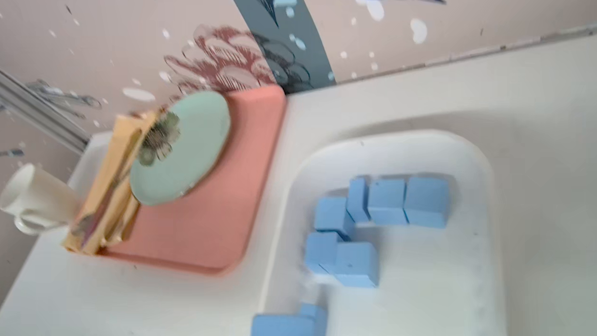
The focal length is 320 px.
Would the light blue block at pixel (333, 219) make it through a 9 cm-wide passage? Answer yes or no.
yes
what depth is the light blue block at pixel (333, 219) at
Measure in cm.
30.1 cm
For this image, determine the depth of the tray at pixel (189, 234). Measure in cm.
42.8 cm
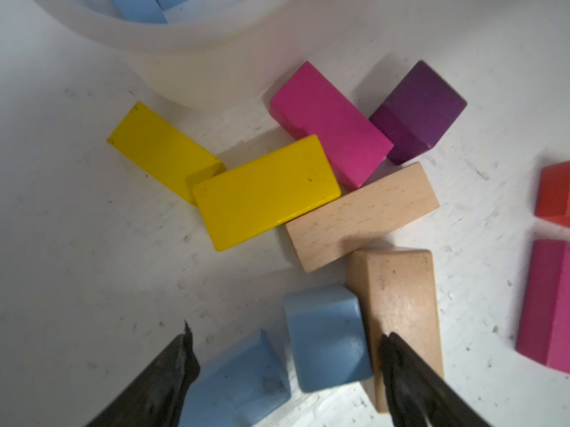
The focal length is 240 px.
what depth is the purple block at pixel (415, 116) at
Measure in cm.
10.8 cm
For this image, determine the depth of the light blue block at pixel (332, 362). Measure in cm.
9.5 cm
